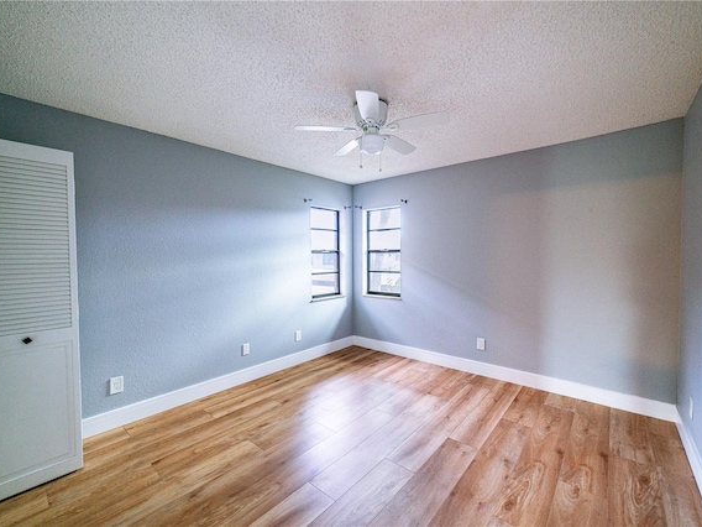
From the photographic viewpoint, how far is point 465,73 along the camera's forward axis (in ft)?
6.04

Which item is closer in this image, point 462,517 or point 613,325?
point 462,517

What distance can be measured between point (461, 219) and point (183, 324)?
3311mm

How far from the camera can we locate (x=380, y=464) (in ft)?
6.76

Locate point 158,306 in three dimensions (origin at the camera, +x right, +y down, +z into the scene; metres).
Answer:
(-1.79, 0.40, 2.88)

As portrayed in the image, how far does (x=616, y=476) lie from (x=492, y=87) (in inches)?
105

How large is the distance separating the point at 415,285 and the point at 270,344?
206 centimetres

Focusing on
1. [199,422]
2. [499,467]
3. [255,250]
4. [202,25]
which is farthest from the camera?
[255,250]

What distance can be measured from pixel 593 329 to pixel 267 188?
3816 mm

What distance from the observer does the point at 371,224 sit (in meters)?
4.76

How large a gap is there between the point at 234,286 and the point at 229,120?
171 centimetres

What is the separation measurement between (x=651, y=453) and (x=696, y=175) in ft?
6.57

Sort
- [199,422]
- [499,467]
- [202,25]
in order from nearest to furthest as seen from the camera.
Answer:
[202,25], [499,467], [199,422]

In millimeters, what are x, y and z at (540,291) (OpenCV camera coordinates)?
(2022, 296, 3122)

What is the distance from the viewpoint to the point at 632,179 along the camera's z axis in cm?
262

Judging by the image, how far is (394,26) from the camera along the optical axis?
1.48 meters

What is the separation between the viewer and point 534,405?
9.22 feet

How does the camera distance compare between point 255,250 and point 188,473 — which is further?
point 255,250

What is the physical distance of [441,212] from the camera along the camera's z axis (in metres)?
3.88

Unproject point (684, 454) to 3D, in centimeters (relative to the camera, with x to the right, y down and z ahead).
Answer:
(235, 135, 203)

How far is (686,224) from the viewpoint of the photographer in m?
2.25

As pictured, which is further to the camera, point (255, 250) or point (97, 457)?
point (255, 250)

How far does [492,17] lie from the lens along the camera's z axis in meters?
1.41
